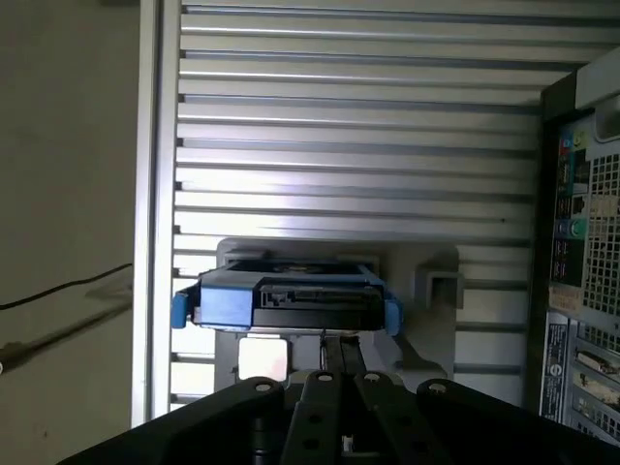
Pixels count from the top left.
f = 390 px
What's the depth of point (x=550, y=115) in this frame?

Roughly 31.6 cm.

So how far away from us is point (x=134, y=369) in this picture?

Roughly 35.2 cm.

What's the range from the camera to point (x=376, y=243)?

Roughly 34.3 cm.

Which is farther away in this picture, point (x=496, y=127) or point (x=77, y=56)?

Point (x=77, y=56).

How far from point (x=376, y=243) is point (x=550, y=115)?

Roughly 17.9 cm.

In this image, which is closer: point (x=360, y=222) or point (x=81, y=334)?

Point (x=360, y=222).

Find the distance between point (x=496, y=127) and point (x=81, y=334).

Roughly 128.4 cm.

